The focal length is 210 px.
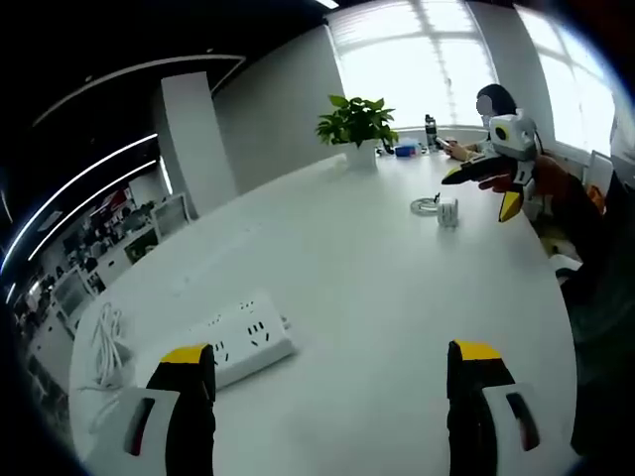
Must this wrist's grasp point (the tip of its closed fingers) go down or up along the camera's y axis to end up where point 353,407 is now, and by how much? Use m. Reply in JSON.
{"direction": "down", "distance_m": 0.068}

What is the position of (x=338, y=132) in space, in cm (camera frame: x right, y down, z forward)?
(5.7, -55.3, 87.7)

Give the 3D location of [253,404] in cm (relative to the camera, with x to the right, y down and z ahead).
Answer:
(-6.3, 13.4, 13.7)

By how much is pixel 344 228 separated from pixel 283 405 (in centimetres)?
30.8

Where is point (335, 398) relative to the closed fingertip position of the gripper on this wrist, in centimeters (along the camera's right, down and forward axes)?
(1.0, 6.6, 1.0)

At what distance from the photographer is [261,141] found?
115.03 inches

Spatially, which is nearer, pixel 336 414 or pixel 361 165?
pixel 336 414

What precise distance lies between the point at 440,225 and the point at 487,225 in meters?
0.091

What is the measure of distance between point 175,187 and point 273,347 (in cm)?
345.5

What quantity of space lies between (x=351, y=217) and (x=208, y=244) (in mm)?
380

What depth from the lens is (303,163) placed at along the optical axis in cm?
280.4

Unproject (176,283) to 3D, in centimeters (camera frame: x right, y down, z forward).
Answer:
(-32.1, 7.1, 35.9)

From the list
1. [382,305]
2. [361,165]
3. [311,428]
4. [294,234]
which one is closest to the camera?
[311,428]

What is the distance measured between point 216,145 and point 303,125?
1365mm

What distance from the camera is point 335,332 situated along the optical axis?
0.636ft

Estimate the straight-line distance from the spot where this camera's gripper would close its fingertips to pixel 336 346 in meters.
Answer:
0.068

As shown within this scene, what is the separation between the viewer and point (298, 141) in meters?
2.635

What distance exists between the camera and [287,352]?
174 millimetres

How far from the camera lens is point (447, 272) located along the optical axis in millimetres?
223

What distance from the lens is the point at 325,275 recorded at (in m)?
0.278

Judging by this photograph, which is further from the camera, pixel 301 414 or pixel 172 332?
pixel 172 332

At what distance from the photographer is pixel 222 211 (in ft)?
2.676

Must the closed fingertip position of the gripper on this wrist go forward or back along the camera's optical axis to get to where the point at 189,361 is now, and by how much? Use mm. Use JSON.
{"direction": "back", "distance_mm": 52}

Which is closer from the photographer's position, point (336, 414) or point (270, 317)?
point (336, 414)

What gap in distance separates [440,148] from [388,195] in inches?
37.61

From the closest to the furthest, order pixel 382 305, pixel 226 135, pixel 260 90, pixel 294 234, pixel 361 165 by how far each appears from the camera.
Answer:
pixel 382 305 < pixel 294 234 < pixel 361 165 < pixel 260 90 < pixel 226 135

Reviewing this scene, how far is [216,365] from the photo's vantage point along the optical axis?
5.93 inches
